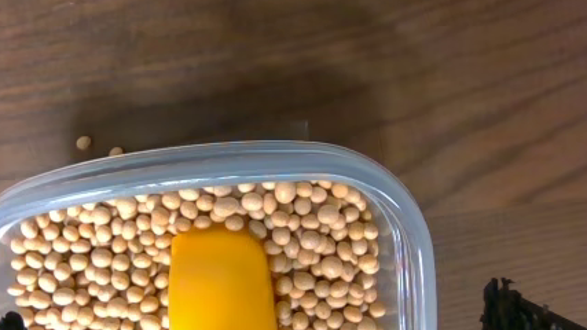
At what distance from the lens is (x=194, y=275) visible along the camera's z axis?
14.8 centimetres

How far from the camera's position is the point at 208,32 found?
19.4 cm

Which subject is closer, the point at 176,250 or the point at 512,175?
the point at 176,250

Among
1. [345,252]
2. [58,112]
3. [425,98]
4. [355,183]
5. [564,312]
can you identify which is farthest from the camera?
[564,312]

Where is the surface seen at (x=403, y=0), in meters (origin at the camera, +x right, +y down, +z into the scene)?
(0.047, -0.071, 0.203)

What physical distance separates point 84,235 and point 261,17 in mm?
117

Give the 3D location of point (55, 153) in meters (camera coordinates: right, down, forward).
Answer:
(-0.110, -0.006, 0.196)

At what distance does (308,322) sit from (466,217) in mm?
103

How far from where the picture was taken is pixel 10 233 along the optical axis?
142 mm

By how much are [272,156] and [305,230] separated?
0.113ft

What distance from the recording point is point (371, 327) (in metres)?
0.17

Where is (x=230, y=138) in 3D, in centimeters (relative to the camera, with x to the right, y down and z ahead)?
(-3.0, -1.2, 20.5)

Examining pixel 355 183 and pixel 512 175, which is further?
pixel 512 175

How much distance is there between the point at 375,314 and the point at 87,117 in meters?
0.15

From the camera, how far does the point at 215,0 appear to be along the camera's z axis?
192 millimetres

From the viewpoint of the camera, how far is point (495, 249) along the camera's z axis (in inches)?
9.26

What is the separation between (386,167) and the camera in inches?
8.58

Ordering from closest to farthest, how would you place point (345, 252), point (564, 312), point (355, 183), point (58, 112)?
point (355, 183) < point (345, 252) < point (58, 112) < point (564, 312)

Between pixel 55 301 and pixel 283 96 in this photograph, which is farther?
pixel 283 96

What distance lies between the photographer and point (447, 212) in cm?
22.7

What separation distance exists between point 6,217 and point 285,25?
0.441 ft

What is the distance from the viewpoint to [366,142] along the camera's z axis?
214mm

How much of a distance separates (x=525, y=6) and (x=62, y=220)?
213 mm
